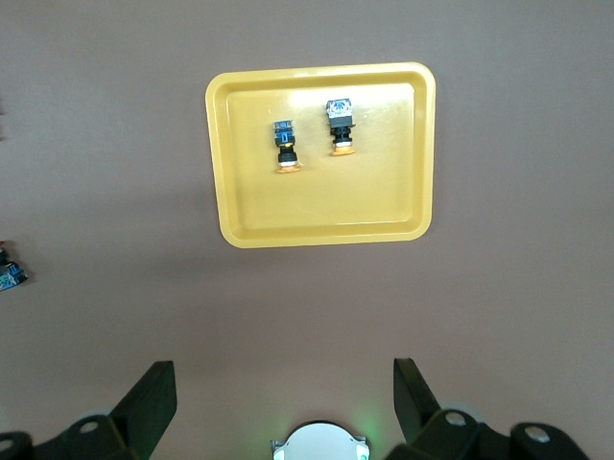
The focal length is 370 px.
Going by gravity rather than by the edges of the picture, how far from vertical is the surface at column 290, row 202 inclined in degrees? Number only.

89

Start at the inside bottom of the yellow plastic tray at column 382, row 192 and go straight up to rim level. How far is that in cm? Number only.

2

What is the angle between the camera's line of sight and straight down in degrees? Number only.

15

